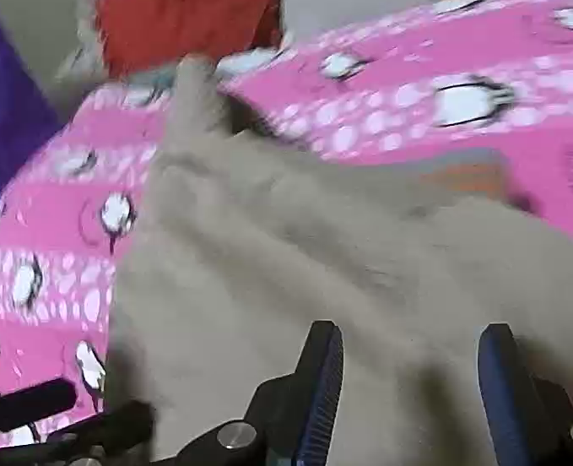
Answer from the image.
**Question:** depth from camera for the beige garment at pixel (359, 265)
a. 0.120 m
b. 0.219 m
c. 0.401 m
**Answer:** b. 0.219 m

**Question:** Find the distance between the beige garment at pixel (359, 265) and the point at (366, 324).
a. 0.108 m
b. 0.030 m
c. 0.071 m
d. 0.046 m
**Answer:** b. 0.030 m

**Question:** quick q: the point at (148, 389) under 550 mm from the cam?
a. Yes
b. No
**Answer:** a. Yes

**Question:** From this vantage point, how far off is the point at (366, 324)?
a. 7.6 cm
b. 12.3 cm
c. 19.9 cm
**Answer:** c. 19.9 cm

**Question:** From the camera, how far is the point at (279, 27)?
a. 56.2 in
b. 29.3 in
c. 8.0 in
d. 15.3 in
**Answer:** b. 29.3 in

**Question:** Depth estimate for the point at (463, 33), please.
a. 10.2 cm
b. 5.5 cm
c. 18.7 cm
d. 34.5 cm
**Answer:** d. 34.5 cm

